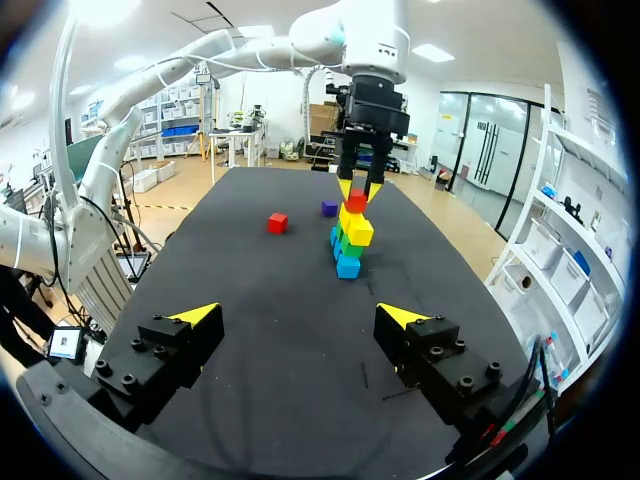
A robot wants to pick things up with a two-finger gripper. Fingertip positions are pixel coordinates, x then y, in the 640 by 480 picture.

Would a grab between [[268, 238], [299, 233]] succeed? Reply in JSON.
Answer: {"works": false, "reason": "misses"}

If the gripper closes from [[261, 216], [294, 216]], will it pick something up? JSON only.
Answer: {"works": false, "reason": "misses"}

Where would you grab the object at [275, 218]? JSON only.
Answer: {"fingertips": [[266, 224], [289, 229]]}

